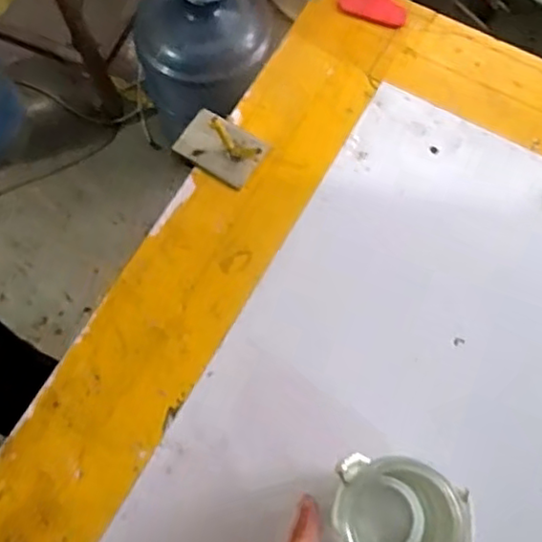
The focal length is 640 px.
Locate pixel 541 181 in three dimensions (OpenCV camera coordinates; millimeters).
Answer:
(258, -87, 607)

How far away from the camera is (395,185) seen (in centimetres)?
60.6

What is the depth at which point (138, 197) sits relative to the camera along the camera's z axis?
1.366 metres

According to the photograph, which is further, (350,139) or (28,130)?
(28,130)

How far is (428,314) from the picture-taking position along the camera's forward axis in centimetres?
57.0

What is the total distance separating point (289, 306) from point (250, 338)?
4.5 cm

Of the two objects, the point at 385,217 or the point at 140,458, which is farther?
the point at 385,217

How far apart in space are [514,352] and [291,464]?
0.709 feet

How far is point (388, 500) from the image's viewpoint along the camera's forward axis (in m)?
0.501

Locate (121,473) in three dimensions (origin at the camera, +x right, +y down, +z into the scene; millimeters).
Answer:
(-120, 162, 520)

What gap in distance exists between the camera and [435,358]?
0.558 metres

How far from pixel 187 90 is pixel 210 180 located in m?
0.549

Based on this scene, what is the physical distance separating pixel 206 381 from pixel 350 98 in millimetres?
310

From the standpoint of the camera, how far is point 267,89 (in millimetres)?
635

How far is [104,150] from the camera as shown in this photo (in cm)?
138.9

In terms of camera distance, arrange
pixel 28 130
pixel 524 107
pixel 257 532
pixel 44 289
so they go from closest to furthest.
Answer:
pixel 257 532
pixel 524 107
pixel 44 289
pixel 28 130

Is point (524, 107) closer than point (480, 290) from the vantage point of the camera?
No

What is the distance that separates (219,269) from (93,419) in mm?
166

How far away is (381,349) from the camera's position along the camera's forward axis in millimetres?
563

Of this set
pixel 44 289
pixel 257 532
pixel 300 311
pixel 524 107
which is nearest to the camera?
pixel 257 532

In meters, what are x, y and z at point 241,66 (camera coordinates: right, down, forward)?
(-0.051, -0.355, 1.085)

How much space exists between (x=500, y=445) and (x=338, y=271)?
7.78 inches

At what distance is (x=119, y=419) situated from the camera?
530 millimetres
